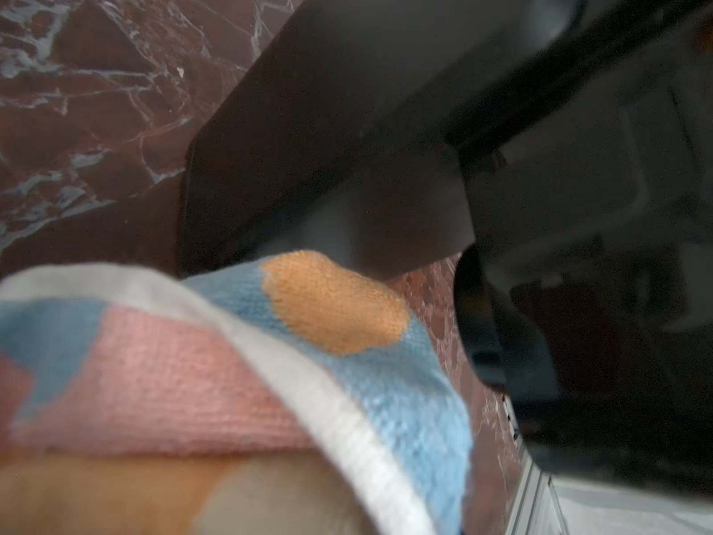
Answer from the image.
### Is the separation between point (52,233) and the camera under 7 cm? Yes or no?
No.

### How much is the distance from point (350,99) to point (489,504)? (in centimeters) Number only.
42.4

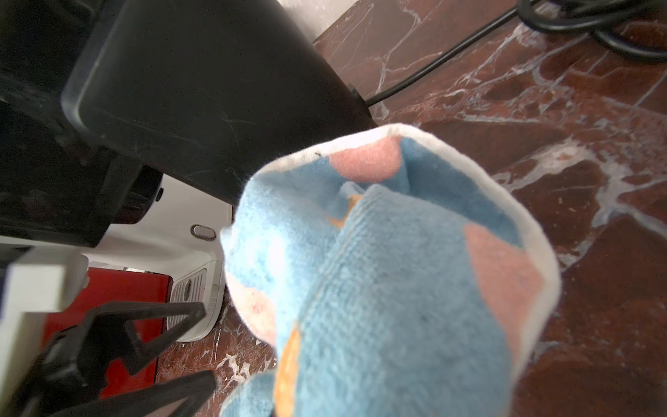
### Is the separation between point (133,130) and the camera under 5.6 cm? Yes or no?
No.

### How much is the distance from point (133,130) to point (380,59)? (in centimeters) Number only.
26.2

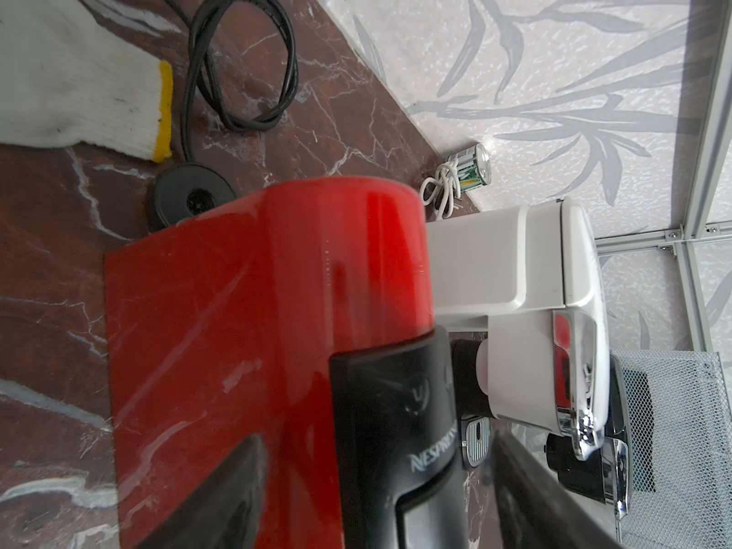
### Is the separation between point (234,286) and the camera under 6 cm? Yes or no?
No.

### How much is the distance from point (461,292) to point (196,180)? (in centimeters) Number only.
23.5

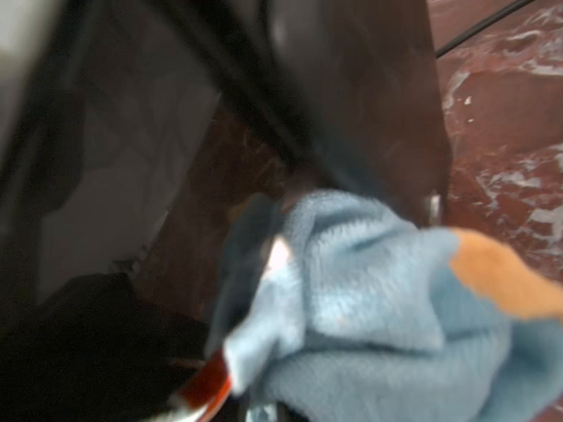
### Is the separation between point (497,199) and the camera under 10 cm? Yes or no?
No.

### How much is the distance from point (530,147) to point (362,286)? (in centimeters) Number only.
18.5

